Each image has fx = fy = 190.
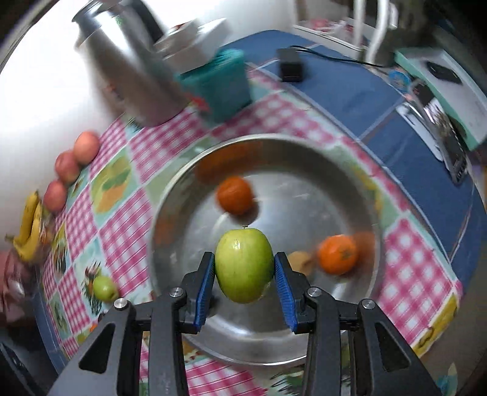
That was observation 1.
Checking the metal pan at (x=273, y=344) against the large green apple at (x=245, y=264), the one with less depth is the large green apple.
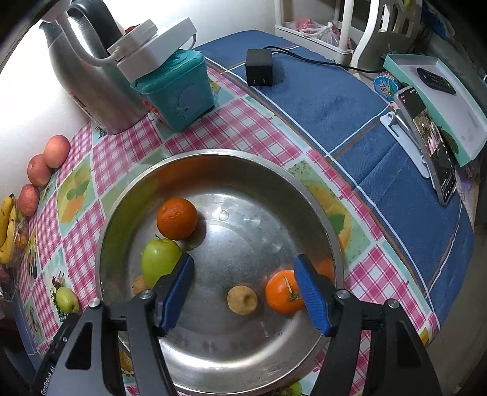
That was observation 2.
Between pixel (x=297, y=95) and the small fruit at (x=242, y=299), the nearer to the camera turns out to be the small fruit at (x=242, y=299).
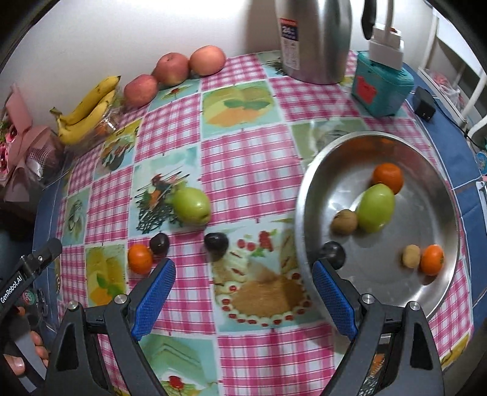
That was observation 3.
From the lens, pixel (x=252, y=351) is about 15.9 cm away.
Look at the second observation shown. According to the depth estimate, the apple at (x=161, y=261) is 13.8 cm from the camera.
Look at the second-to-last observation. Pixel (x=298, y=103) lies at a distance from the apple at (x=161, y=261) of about 24.7 cm.
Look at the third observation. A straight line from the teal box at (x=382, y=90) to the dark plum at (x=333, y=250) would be 22.9 cm long.
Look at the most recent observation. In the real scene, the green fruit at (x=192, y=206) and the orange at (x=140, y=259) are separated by 9.0 cm, point to point.
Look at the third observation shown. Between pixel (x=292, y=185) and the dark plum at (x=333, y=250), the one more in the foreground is the dark plum at (x=333, y=250).
